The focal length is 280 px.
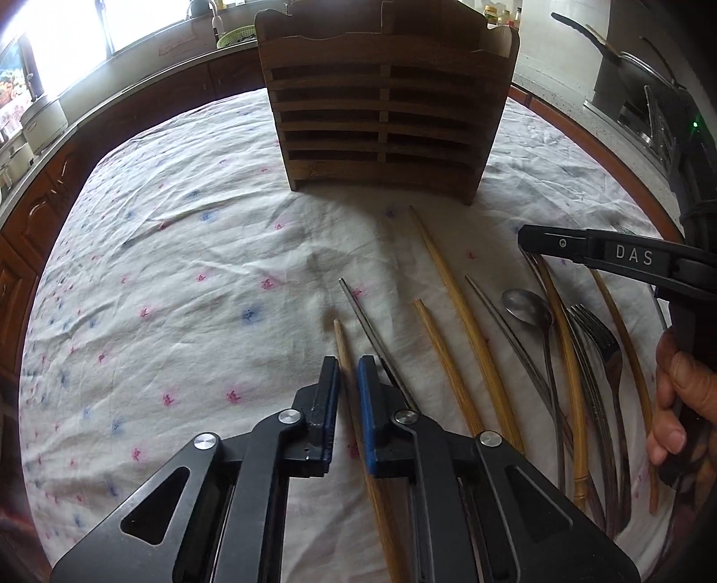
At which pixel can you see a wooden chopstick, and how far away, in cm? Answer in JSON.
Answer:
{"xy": [342, 345], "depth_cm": 13.1}

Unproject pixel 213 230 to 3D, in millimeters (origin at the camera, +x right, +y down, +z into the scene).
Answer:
(-93, -45, 177)

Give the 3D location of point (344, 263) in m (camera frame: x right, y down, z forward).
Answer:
(0.000, -0.018, 0.157)

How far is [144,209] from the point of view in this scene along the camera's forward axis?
200 mm

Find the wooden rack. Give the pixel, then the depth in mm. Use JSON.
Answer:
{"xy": [385, 112], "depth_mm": 138}

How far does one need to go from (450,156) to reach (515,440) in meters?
0.17

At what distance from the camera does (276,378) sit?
12.4 centimetres

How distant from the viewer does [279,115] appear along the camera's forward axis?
0.15m

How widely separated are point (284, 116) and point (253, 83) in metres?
1.17

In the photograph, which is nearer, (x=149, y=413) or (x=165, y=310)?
(x=149, y=413)

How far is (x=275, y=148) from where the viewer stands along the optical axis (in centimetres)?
23.2

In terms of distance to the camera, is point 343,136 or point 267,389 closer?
point 267,389

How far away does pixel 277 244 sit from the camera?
0.545 ft

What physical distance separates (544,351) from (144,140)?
21.57 inches

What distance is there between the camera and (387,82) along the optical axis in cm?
12.1

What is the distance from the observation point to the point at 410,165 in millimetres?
170

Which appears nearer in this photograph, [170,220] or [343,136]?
[343,136]

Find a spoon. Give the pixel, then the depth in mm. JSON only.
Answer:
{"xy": [522, 305], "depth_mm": 136}

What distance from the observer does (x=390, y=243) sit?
16.4cm

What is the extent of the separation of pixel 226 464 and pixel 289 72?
18.5 centimetres
